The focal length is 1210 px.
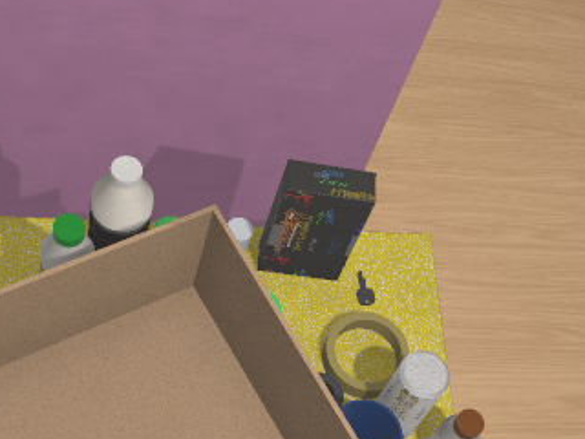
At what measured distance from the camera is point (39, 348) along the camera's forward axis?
1282 millimetres

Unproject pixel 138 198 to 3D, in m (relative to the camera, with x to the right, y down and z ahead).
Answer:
(-0.151, -0.020, 1.233)

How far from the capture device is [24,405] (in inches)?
49.41

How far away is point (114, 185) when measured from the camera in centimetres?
122.1

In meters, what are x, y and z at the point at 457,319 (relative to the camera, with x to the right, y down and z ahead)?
(0.328, 0.198, 2.383)

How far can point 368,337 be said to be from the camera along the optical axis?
1368 millimetres

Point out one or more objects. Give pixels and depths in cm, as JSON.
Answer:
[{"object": "bottle", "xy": [119, 203], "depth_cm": 122.9}]

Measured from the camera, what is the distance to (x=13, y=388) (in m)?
1.262

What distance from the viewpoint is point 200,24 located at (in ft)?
4.941

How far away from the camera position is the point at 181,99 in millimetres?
1641

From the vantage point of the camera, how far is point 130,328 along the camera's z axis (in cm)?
131.7

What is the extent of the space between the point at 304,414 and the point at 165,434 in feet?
0.515
